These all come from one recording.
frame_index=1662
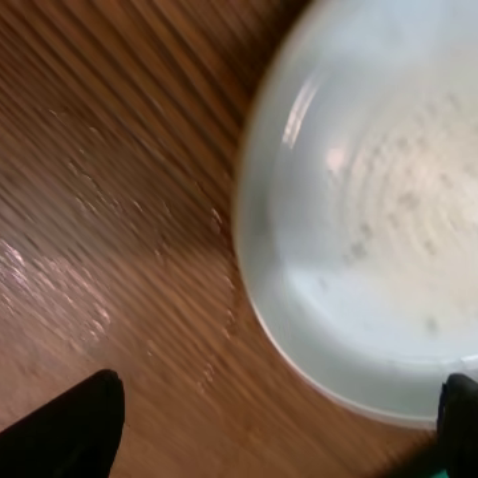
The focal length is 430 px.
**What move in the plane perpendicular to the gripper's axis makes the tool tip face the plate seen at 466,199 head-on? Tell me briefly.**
Approximately 72 mm to the right and 13 mm up.

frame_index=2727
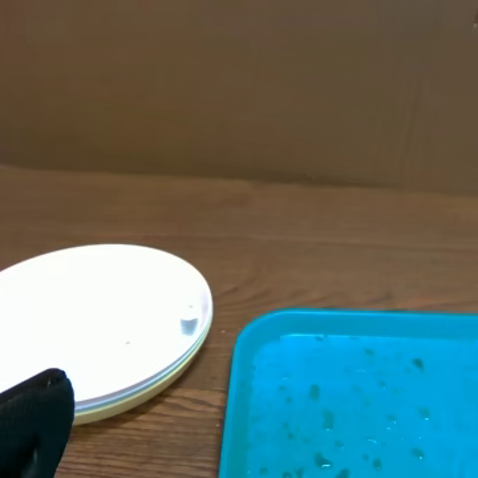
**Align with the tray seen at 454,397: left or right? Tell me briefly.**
Right!

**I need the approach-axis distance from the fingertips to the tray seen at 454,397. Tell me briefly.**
149 mm or so.

